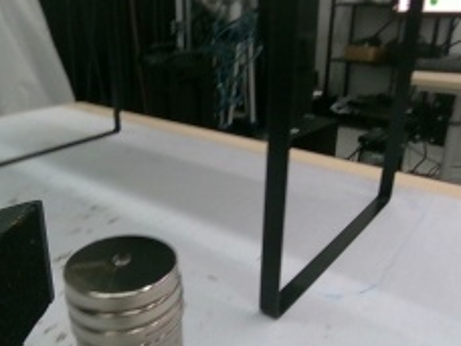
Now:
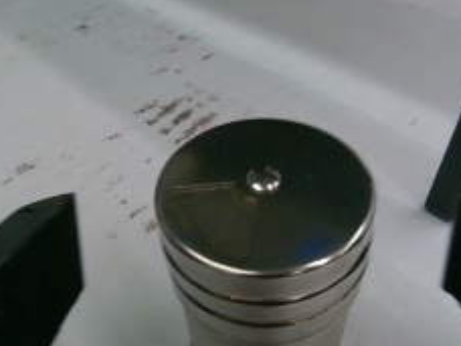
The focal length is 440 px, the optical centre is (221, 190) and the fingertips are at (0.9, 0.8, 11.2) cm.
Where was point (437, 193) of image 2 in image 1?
[264, 297]
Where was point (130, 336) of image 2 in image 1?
out of view
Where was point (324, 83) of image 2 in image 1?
[198, 236]
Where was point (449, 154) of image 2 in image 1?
[263, 268]
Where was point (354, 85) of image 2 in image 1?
[219, 237]
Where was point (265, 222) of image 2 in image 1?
[119, 275]
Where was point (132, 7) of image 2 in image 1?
[55, 186]
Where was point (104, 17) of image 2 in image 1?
[31, 193]
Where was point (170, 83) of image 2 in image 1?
[82, 240]
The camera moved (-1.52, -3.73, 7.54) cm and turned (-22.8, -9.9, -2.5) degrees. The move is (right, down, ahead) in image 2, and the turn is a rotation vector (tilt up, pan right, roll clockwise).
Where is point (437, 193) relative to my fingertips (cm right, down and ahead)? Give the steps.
In image 1: (264, 297)
Lens distortion: small
Corrected for the turn = (264, 297) rotated by (22.8, 9.9, 2.5) degrees = (341, 123)
Disparity in x = 341 - 437 = -96 px
Pixels from centre = 341 - 221 = 120 px
Depth = (focal length * move right - pixels from centre * move ahead) / disparity = (440 * (-1.52) - 120 * 7.54) / (-96) = (-668.8 - 904.8) / (-96) = -1573.6 / (-96) = 16.4 cm
Right of the camera = (x - centre x) * depth / focal length = (437 - 221) * 16.4 / 440 = 8.1 cm
Down from the camera = (y - centre y) * depth / focal length = (193 - 190) * 16.4 / 440 = 0.1 cm
Offset = (right, down, depth) - fingertips = (8.1, 0.1, 16.4) - (0.9, 0.8, 11.2) = (7.2, -0.7, 5.2) cm
Is that point where the fingertips would close? no
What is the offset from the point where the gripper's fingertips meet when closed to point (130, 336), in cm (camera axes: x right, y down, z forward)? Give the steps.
In image 1: out of view, so can't triangulate
Estimated depth ~ 14.4 cm
Right of the camera = (x - centre x) * depth / focal length = (130 - 221) * 14.4 / 440 = -3.0 cm
Down from the camera = (y - centre y) * depth / focal length = (336 - 190) * 14.4 / 440 = 4.8 cm
Offset = (right, down, depth) - fingertips = (-3.0, 4.8, 14.4) - (0.9, 0.8, 11.2) = (-3.9, 4.0, 3.2) cm
Is that point where the fingertips would close? no
